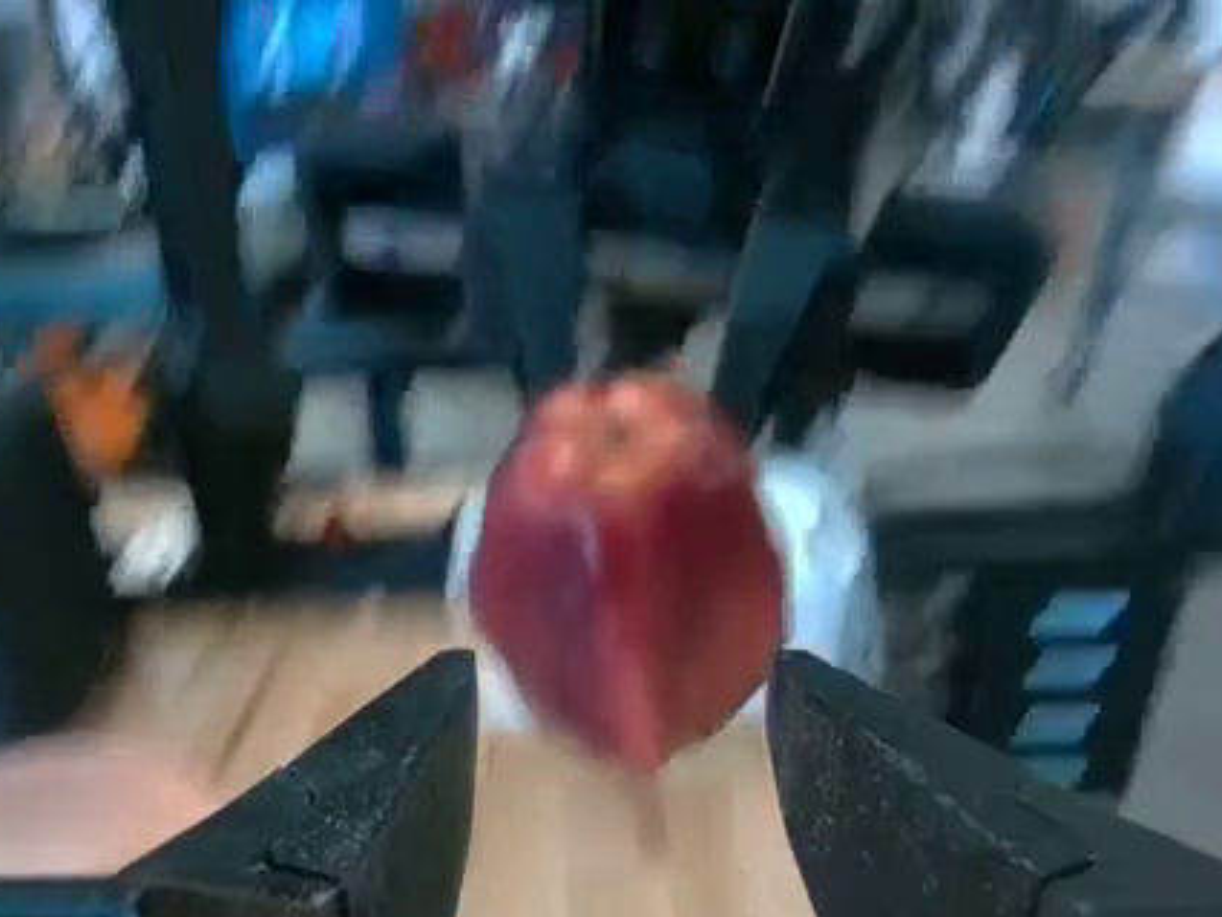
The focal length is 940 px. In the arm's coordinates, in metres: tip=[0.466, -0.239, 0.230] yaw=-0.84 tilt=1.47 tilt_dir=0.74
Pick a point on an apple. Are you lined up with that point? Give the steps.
Apple: at (625, 579)
Where the gripper would land if it went straight down: below the image
Error right in the image ≈ 0.003 m
Error up in the image ≈ 0.042 m
Image right, in the arm's axes = (cos(yaw), sin(yaw)) = (cos(-0.84), sin(-0.84)) = (0.667, -0.745)
Image up, in the arm's axes = (-sin(yaw), cos(yaw)) = (0.745, 0.667)
Move = error right * image right + error up * image up = 0.003 * (0.667, -0.745) + 0.042 * (0.745, 0.667) = (0.033, 0.026) m
Goal = tip + move = (0.466, -0.239) + (0.033, 0.026) = (0.499, -0.213) m
Distance to move = sqrt(0.033^2 + 0.026^2) = 0.042 m
Lined up (within 0.02 m)? 0.042 >= 0.02, so no
